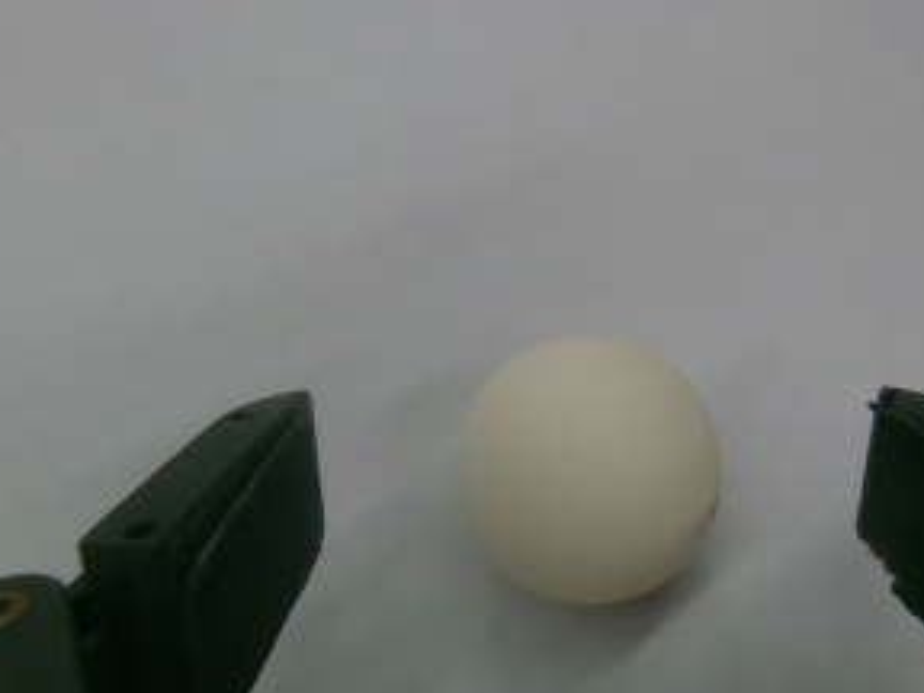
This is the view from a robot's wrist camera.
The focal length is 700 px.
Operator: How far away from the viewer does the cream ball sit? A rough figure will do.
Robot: 0.09m
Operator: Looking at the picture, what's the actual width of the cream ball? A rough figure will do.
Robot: 0.04m
